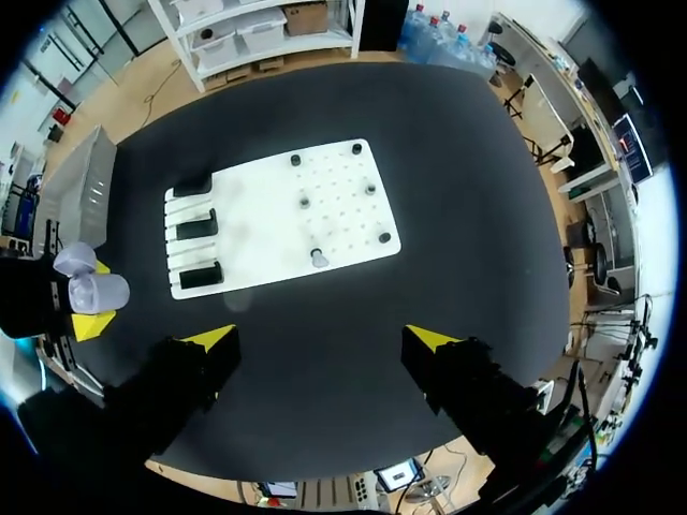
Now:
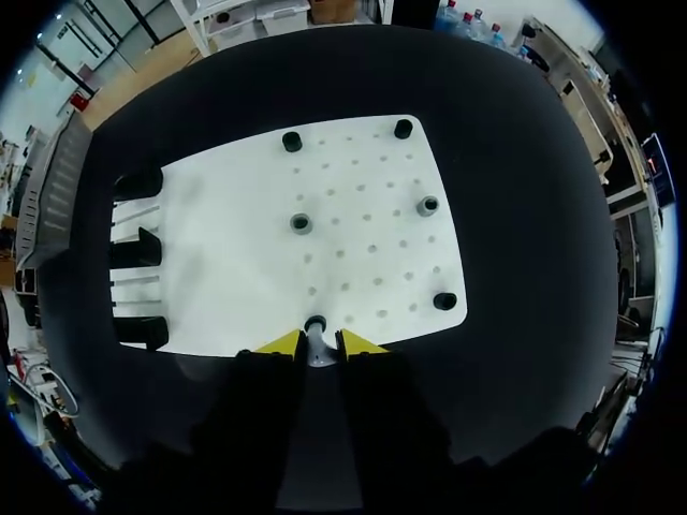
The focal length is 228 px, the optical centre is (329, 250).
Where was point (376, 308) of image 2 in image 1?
[347, 244]
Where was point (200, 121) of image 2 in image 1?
[229, 145]
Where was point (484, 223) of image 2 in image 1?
[408, 197]
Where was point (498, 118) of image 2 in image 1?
[425, 129]
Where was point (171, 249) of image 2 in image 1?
[223, 224]
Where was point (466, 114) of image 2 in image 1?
[400, 131]
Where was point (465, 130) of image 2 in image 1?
[398, 142]
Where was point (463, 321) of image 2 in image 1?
[399, 250]
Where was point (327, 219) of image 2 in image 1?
[317, 200]
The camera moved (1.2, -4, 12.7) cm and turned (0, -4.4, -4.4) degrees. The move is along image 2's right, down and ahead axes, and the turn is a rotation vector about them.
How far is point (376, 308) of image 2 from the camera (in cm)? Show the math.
In image 1: (347, 244)
Lens distortion: small
Without the rotation = (347, 244) rotated by (0, 4.4, 4.4) degrees = (365, 246)
Parallax in y = 246 − 308 = -62 px
Pixels from centre = 246 − 250 = -4 px
Depth = (focal length × move down − pixels from centre × move ahead) / parallax = (228 × (-4) − (-4) × 12.7) / (-62) = (-912 − (-50.8)) / (-62) = -861.2 / (-62) = 13.9 cm
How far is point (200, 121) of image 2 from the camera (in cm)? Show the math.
In image 1: (229, 145)
Lens distortion: too large to triangulate
Estimated depth ≈ 16.4 cm
